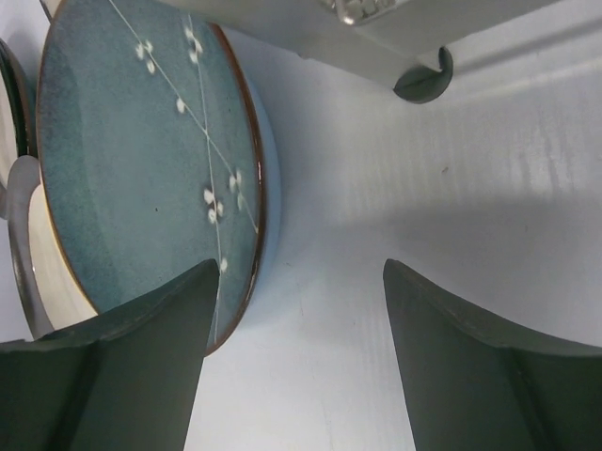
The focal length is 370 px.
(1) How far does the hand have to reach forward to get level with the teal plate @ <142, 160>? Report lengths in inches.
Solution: Approx. 3.6 inches
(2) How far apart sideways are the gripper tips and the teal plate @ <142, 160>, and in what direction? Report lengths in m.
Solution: Left by 0.095 metres
